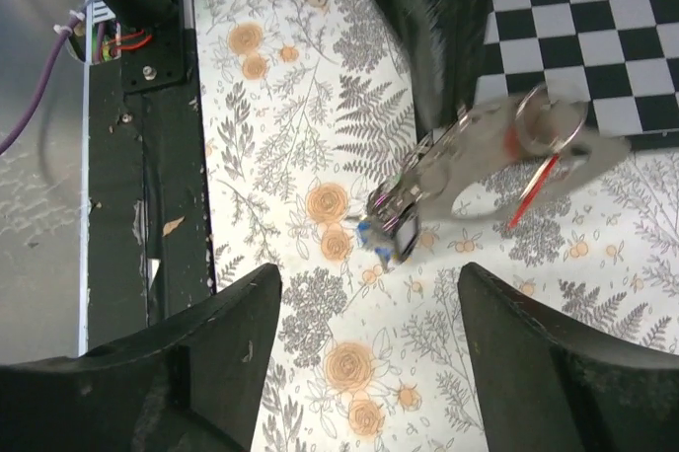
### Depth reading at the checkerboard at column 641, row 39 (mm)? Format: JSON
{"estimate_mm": 392}

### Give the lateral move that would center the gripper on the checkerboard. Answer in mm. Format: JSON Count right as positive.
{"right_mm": 252}

